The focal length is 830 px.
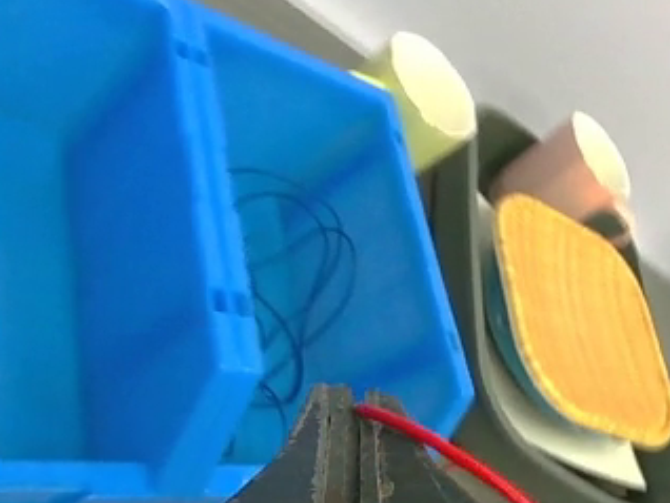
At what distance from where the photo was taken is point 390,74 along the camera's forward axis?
53.8 cm

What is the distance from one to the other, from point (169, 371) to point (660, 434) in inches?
16.90

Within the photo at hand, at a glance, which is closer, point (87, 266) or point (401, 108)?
point (87, 266)

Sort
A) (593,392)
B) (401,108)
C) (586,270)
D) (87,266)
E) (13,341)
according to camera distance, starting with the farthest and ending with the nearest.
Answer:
(586,270) → (593,392) → (401,108) → (87,266) → (13,341)

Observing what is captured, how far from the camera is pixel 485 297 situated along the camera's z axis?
60.7cm

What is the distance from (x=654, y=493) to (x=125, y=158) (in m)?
0.494

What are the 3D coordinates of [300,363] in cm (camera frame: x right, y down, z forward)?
(-2.1, 6.9, 50.7)

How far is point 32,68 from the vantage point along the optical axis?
1.405ft

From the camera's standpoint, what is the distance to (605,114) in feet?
2.792

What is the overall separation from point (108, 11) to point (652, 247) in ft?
2.598

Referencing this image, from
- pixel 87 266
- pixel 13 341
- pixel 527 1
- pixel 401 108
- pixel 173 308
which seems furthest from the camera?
pixel 527 1

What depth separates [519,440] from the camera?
522mm

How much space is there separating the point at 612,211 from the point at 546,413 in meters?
0.228

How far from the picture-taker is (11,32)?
406mm

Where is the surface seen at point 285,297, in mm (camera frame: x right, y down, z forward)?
(-31, 30, 526)

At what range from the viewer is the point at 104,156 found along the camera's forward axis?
0.432 meters

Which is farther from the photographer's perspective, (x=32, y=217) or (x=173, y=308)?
(x=32, y=217)

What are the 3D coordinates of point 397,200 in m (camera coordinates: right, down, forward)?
(0.036, -0.029, 0.483)

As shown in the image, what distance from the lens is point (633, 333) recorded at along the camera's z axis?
689 millimetres

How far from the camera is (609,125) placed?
86.1cm

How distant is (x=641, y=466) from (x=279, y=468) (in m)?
0.646

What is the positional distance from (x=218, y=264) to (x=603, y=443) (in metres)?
0.424

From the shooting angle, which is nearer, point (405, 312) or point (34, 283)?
point (34, 283)
